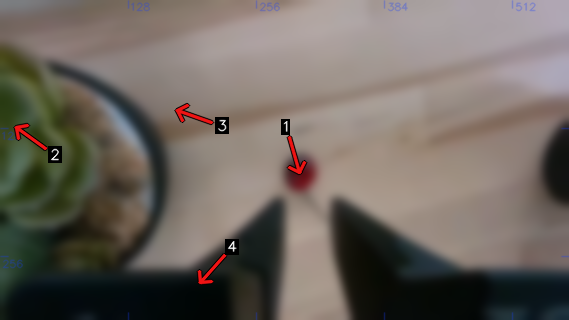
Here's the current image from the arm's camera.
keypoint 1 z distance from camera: 18 cm
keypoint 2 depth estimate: 10 cm
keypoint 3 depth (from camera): 18 cm
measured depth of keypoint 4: 3 cm
